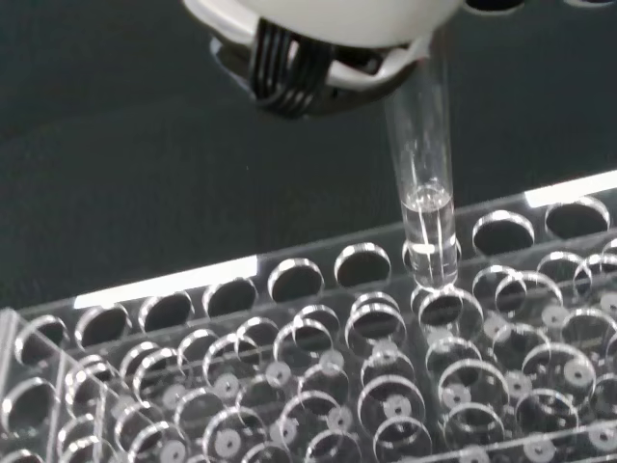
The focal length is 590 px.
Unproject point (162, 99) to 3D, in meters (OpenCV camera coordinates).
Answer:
(-0.101, -0.090, 0.401)

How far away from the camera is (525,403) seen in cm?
23.3

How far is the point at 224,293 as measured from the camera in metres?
0.293

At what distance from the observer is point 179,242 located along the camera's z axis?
1.059 feet

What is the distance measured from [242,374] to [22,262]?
160 mm

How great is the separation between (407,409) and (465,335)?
41mm

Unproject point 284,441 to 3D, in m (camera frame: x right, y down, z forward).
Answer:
(-0.011, 0.086, 0.245)

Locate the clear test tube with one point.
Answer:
(425, 183)

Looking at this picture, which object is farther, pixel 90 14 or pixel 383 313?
pixel 90 14

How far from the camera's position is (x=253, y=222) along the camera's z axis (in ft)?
1.051

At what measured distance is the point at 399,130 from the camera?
19.1cm

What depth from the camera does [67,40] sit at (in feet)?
1.545

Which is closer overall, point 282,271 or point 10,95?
point 282,271

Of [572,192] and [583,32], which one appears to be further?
[583,32]

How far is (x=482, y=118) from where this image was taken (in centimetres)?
32.9

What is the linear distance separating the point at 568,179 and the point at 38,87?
37.1cm

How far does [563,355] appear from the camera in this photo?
9.47 inches

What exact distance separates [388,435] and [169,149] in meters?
0.224
